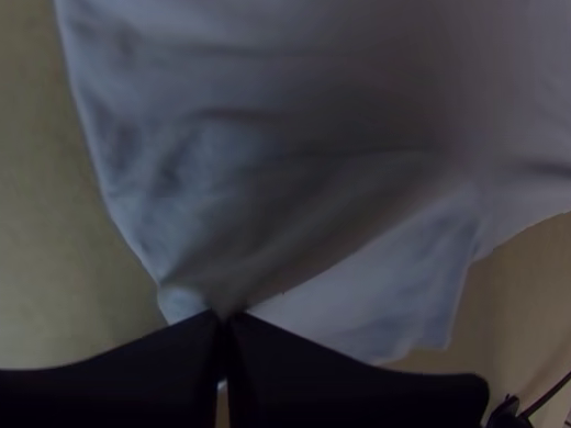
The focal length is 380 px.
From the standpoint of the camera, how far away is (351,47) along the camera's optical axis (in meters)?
0.179

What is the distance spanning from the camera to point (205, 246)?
0.152m

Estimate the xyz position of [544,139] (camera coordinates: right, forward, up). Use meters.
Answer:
(0.198, 0.234, 0.055)

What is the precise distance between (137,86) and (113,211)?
0.169 feet

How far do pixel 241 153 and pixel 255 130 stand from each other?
12mm

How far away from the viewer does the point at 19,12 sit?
116 millimetres

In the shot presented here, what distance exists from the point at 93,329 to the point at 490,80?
278 millimetres

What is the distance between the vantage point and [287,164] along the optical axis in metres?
0.166

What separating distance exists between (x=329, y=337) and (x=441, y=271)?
7.8 centimetres

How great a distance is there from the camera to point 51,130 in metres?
0.129

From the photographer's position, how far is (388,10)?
0.612 ft

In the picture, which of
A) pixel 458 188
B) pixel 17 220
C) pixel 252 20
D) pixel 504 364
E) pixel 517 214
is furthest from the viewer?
pixel 504 364

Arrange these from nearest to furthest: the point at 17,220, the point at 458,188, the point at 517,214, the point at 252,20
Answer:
the point at 17,220
the point at 252,20
the point at 458,188
the point at 517,214

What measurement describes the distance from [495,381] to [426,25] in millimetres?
277

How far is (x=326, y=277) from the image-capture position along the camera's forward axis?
0.578 ft

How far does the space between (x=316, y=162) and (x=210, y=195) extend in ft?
0.171

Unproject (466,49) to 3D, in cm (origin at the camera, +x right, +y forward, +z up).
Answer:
(12.3, 21.3, 10.6)

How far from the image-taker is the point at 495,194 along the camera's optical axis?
22.1cm

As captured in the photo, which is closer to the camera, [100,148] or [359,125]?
[100,148]

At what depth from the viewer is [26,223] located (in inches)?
5.05

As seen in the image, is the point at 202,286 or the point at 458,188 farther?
the point at 458,188

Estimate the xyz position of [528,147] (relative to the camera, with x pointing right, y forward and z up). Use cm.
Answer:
(17.7, 22.8, 4.7)
